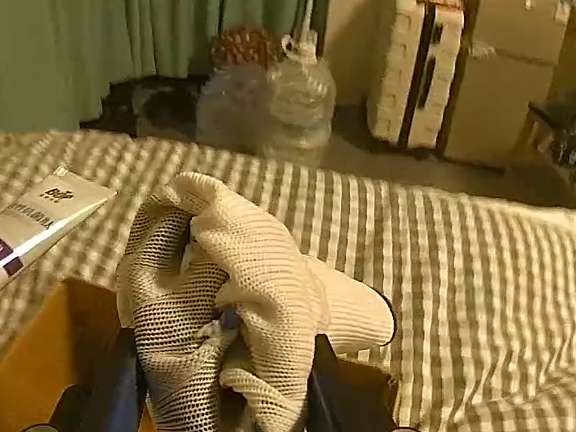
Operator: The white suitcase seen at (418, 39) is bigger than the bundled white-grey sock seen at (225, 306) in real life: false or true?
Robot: true
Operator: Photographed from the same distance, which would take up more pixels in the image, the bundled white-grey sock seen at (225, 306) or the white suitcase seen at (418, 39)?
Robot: the white suitcase
